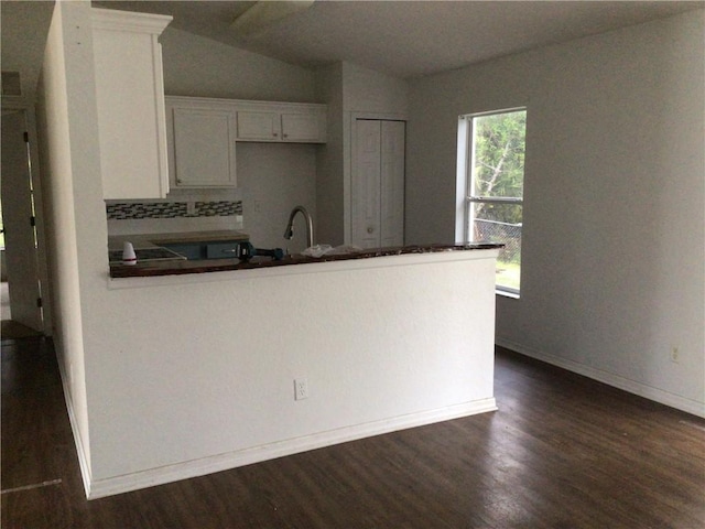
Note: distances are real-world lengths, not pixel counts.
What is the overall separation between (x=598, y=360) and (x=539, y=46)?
7.28 ft

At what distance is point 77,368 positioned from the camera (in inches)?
118

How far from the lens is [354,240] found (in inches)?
225

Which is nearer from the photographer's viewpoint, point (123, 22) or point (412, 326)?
point (123, 22)

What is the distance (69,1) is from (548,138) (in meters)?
3.20

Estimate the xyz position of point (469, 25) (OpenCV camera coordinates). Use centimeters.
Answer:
(77, -157, 411)

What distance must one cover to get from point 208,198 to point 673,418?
4.05 meters

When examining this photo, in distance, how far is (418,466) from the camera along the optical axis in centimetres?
300

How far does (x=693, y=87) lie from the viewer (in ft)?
11.4

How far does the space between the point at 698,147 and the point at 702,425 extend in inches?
60.9

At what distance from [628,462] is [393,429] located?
1181mm

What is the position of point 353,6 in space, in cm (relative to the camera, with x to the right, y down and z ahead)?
(0, -166, 400)

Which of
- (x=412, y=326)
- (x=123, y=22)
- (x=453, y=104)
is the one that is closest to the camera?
(x=123, y=22)

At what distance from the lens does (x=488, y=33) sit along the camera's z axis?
4.21m

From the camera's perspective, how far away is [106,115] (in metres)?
2.71

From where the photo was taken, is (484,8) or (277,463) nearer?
(277,463)

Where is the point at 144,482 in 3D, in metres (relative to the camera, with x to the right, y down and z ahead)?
(-0.94, 0.98, 2.82)

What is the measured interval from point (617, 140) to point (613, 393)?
5.27 feet

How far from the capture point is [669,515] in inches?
101

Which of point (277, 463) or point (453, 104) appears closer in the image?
point (277, 463)

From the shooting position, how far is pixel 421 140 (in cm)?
566

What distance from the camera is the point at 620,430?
3406mm

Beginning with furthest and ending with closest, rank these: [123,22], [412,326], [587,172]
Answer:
1. [587,172]
2. [412,326]
3. [123,22]
